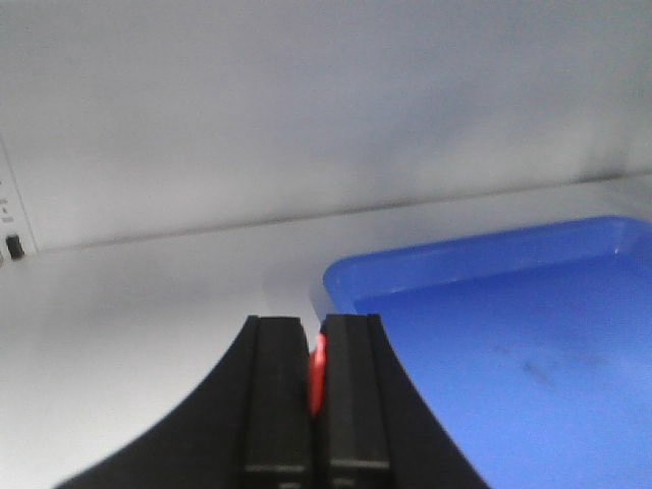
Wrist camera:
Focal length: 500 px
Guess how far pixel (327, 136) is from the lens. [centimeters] roughly 52.8 centimeters
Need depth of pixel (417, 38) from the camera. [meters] roughly 0.506 meters
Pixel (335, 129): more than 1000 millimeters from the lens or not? no
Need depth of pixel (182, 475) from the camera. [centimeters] roughly 6.4 centimeters
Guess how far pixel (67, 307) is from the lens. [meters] roughly 0.424 meters
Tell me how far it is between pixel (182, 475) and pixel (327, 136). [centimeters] roughly 48.1 centimeters
